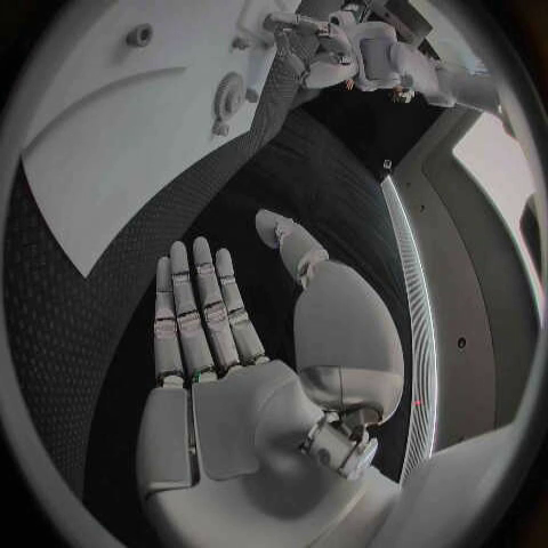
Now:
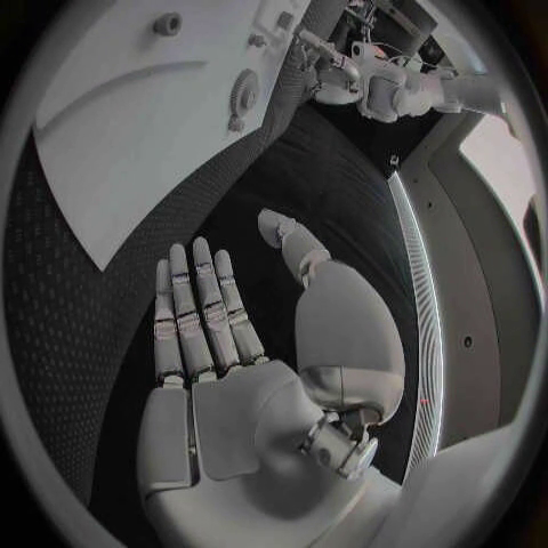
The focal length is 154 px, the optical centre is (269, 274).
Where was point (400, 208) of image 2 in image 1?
[393, 211]
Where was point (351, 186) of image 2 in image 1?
[343, 189]
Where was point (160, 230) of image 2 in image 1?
[145, 234]
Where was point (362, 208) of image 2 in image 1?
[355, 211]
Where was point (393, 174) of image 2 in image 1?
[386, 178]
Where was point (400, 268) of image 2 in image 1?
[392, 271]
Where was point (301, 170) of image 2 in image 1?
[294, 173]
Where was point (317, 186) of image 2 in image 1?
[310, 189]
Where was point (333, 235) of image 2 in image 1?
[326, 238]
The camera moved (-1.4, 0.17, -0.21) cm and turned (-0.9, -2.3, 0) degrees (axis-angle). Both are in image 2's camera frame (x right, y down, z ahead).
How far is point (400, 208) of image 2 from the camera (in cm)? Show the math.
Match in image 1: (393, 211)
Lens distortion: too large to triangulate
Depth by eye ~ 180.5 cm
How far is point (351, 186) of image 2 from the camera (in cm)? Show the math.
Match in image 1: (343, 189)
Lens distortion: too large to triangulate
Depth by eye ~ 140.9 cm
